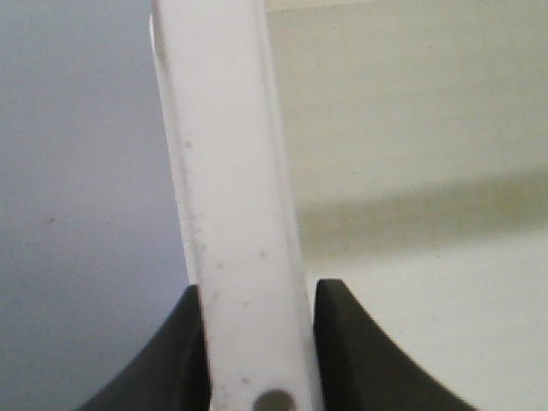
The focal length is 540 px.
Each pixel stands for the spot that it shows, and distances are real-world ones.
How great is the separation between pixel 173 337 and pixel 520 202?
28.3cm

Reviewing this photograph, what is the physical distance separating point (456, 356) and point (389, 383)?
252 millimetres

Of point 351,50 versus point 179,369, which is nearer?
point 179,369

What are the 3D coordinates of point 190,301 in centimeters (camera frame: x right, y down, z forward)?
(-1.6, 1.9, 10.6)

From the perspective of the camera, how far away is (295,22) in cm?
31.0

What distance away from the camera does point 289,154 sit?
309 mm

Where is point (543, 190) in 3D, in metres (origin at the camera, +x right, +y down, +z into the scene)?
(0.160, -0.009, 0.327)

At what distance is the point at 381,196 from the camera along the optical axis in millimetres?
311

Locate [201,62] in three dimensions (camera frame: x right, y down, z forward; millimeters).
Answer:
(-12, -24, 89)

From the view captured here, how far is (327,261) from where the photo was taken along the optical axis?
1.006 ft

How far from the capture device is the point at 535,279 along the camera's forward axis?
322 millimetres

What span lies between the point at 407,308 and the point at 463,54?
15.2 cm

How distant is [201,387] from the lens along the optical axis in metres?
0.093

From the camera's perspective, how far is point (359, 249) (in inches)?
12.16

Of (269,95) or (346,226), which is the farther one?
(346,226)

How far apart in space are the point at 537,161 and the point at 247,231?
0.291 m

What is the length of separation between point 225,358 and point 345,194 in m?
0.232

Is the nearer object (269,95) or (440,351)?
(269,95)

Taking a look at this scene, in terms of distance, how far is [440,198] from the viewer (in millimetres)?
316

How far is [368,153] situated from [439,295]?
90 millimetres

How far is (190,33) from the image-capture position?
0.291 ft
